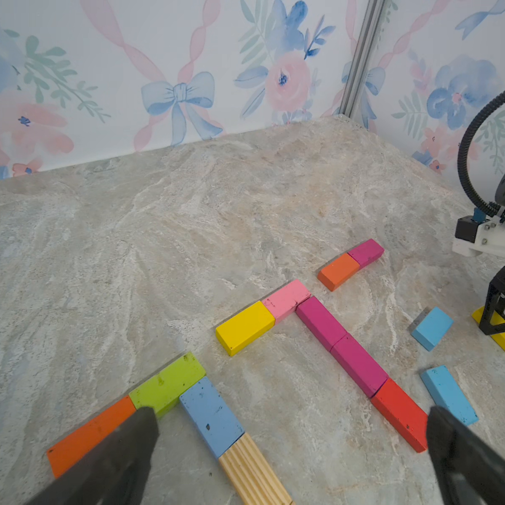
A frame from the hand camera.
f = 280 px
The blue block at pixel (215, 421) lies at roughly 24.7 cm from the camera.
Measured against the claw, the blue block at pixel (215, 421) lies left.
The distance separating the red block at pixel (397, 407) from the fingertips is 23.4 cm.
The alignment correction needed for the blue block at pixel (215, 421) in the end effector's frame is 6.7 cm to the left and 14.4 cm down.
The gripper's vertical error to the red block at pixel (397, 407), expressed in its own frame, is 16.7 cm down.
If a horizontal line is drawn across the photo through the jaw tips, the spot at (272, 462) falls below it.
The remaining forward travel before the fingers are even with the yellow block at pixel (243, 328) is 18.0 cm.
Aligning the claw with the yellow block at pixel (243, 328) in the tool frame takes 5.3 cm to the left and 11.8 cm down.
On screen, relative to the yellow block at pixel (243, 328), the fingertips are lower.
